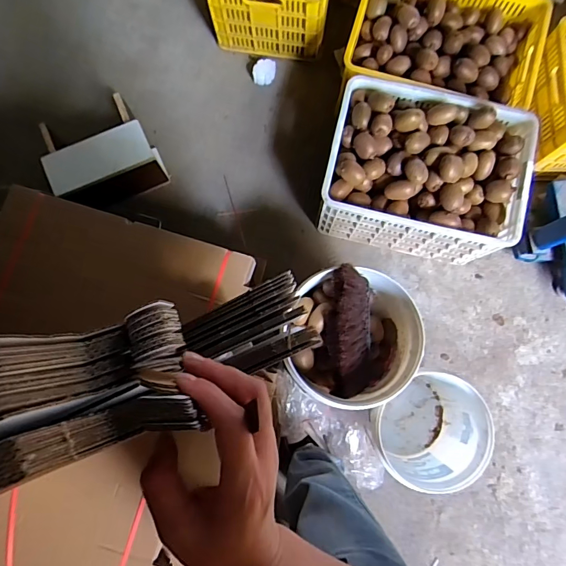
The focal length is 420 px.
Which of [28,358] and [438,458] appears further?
[438,458]

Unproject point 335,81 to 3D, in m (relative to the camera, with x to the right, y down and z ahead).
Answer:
(0.154, -0.595, 1.234)

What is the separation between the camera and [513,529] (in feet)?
3.71

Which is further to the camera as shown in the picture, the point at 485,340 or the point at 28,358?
the point at 485,340

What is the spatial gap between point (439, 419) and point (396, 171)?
2.236 feet

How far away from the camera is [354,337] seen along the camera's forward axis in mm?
909

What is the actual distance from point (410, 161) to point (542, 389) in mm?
751

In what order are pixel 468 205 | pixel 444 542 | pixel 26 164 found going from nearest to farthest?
pixel 468 205 < pixel 444 542 < pixel 26 164

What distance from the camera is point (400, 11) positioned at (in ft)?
3.47

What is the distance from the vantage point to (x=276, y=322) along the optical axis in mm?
425

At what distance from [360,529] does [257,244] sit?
773 mm

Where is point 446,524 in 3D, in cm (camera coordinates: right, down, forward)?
(44.2, 65.3, 112.9)

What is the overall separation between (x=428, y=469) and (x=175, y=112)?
1203 millimetres

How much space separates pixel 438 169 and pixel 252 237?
0.53m

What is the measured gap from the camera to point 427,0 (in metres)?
1.08

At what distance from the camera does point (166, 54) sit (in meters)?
1.28

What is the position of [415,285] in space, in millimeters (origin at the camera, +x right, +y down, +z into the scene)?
(380, 8, 1201)

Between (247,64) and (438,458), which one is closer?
(438,458)

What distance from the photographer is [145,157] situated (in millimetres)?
1084

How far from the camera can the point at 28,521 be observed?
2.930 feet

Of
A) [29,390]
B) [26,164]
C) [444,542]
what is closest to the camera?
[29,390]

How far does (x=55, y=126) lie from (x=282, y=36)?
72.2 cm

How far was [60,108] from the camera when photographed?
126.3 centimetres
